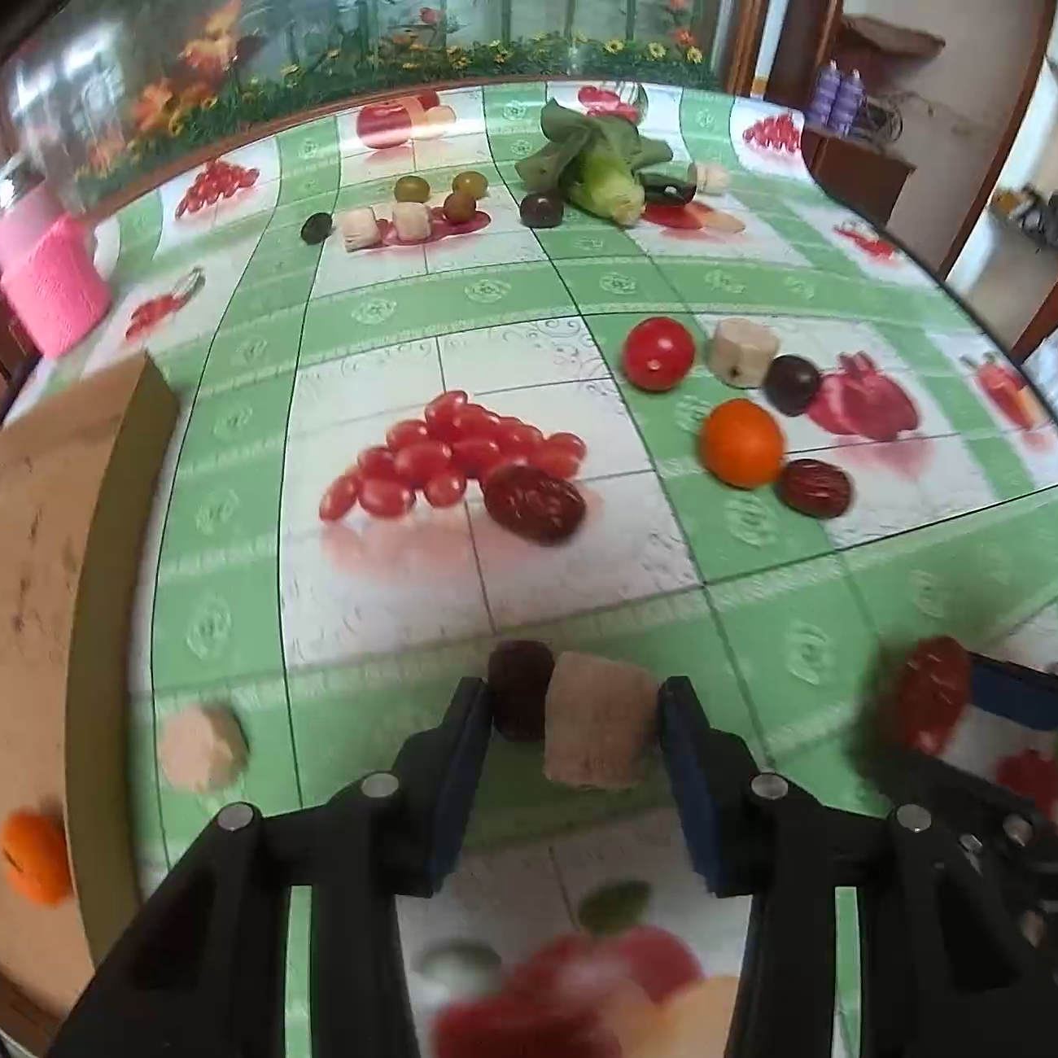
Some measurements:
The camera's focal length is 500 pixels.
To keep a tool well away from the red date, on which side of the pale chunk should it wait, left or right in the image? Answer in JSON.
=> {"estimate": "left"}
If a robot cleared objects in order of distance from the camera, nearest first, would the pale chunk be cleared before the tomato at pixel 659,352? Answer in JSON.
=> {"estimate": "yes"}
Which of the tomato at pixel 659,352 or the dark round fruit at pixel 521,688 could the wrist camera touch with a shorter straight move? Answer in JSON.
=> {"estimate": "the dark round fruit"}
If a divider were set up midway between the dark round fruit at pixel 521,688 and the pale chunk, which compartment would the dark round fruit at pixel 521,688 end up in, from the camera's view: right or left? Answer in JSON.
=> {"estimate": "right"}
